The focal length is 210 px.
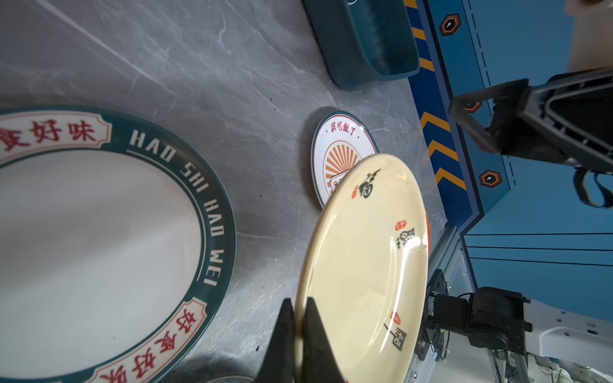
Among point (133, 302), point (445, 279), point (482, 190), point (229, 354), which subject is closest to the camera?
point (133, 302)

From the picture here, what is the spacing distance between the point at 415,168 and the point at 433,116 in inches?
8.42

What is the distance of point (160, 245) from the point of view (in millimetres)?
171

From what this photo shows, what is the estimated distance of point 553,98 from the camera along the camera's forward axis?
0.140 m

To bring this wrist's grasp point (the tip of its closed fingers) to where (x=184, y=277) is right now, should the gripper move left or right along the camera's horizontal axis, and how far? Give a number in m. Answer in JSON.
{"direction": "left", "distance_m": 0.095}

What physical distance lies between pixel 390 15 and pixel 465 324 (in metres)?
0.588

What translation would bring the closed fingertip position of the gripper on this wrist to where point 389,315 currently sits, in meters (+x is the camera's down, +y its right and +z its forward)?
(0.038, 0.067, 0.064)

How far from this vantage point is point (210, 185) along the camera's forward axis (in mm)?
190

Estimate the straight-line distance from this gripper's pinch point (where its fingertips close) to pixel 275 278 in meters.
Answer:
0.149

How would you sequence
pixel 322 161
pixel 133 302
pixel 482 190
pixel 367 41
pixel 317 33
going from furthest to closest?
1. pixel 482 190
2. pixel 367 41
3. pixel 317 33
4. pixel 322 161
5. pixel 133 302

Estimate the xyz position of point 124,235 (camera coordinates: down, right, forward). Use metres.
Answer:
(0.033, -0.129, 0.158)

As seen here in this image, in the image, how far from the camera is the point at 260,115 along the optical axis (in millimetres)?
257

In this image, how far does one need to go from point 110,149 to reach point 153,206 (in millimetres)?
47

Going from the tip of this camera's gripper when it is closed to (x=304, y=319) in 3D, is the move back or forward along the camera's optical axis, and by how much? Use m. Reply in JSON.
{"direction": "back", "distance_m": 0.017}

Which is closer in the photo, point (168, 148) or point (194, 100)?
point (168, 148)

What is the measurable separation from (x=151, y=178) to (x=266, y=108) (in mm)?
147

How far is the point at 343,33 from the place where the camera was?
0.984ft

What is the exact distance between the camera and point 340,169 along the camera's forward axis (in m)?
0.331

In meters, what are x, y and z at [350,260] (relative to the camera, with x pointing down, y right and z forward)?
(0.041, 0.030, 0.129)

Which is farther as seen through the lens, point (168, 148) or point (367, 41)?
point (367, 41)

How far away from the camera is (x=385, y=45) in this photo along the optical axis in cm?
47.4

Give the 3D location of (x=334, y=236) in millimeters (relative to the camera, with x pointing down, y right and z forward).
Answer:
(24, 19, 116)

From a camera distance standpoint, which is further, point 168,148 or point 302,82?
point 302,82

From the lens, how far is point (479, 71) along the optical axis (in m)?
0.541

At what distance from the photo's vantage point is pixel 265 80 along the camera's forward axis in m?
0.269

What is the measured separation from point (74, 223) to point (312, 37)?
363 millimetres

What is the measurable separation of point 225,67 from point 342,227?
0.697 feet
